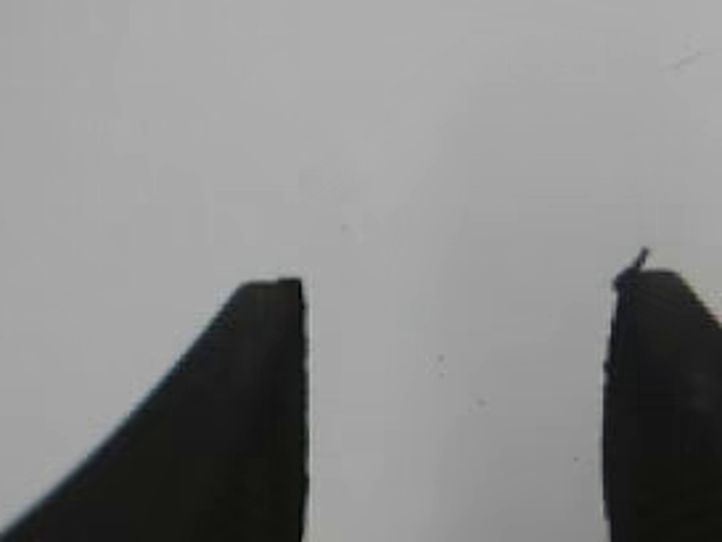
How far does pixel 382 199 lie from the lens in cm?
38.5

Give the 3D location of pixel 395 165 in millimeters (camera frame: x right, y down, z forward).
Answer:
(10, -32, 390)

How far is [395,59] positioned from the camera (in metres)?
0.41

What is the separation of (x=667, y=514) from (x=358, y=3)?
13.32 inches

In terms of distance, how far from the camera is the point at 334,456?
1.157 ft

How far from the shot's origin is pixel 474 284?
371 millimetres

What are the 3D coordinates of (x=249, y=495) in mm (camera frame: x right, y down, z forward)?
(-8, 16, 95)

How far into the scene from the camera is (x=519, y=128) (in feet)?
1.29

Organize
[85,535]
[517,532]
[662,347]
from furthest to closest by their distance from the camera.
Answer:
[517,532] > [662,347] > [85,535]

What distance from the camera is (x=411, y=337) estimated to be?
36.5 cm

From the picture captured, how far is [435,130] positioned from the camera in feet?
1.29

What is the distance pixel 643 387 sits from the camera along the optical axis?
103 mm

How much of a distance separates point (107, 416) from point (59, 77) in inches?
4.50

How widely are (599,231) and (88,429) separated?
5.94 inches

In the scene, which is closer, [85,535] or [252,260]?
[85,535]

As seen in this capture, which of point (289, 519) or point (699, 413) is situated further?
point (289, 519)

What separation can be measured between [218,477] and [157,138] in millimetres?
322

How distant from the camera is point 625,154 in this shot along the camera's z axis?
1.266ft

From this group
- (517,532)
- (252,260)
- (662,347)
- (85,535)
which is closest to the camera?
(85,535)

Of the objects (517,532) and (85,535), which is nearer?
(85,535)

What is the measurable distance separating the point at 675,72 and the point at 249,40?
0.14 m

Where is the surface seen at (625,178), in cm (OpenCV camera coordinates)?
(7.9, -2.7, 38.2)
